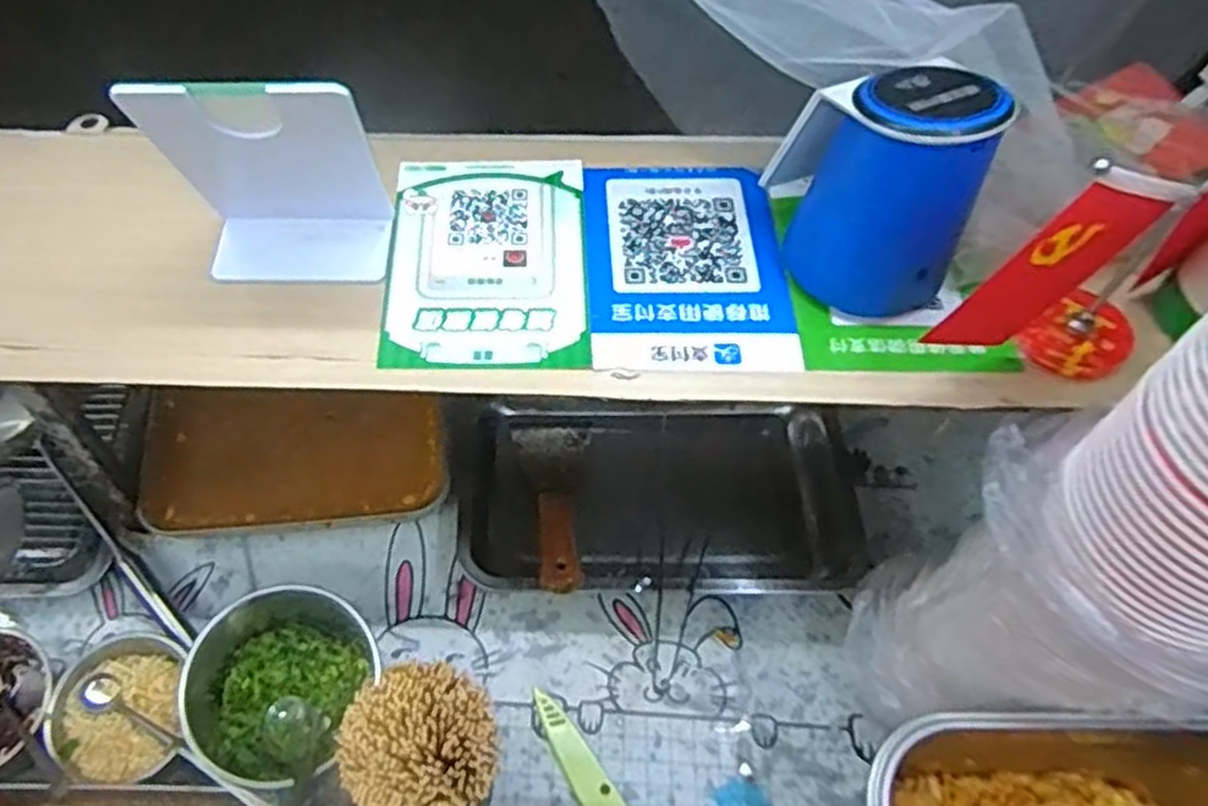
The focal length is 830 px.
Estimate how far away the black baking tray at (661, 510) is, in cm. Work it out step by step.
Edge pixels: (459, 494), (858, 499)
Real size ≈ 33.3 cm
Size in pixels = √((858 - 459)² + (499 - 494)²) = 399 px
Distance from the camera = focal length · real size / size in pixels = 830 · 33.3 / 399 = 69.3 cm
